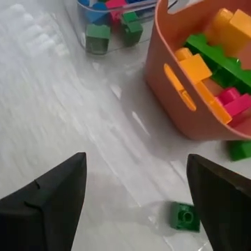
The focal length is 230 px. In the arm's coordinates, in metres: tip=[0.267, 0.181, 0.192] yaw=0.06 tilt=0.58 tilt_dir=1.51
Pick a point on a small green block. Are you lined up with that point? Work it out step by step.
Small green block: at (183, 216)
Where the gripper would land: (115, 172)
Gap right in the image ≈ 0.087 m
Gap up in the image ≈ -0.056 m
Image right, in the arm's axes = (cos(yaw), sin(yaw)) = (cos(0.06), sin(0.06)) = (0.998, 0.060)
Image up, in the arm's axes = (-sin(yaw), cos(yaw)) = (-0.060, 0.998)
Move = gap right · image right + gap up · image up = 0.087 · (0.998, 0.060) + (-0.056) · (-0.060, 0.998) = (0.090, -0.051) m
New position = tip + move = (0.267, 0.181) + (0.090, -0.051) = (0.357, 0.130) m
Length of the move = √(0.090² + (-0.051)²) = 0.103 m
Lined up (within 0.02 m)? 0.103 ≥ 0.02, so no
